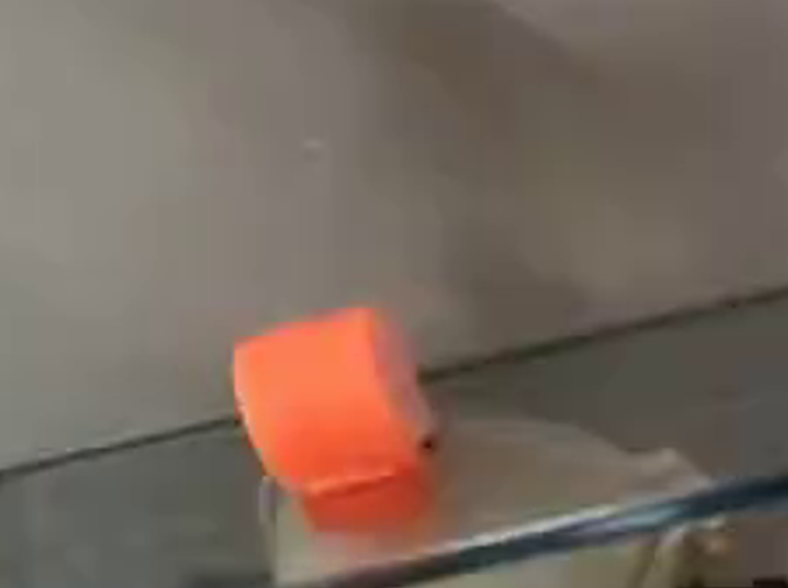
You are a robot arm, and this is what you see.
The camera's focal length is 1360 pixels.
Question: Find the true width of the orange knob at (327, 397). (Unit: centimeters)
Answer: About 1.7 cm.

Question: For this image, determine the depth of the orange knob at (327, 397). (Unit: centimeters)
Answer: 13.5 cm.

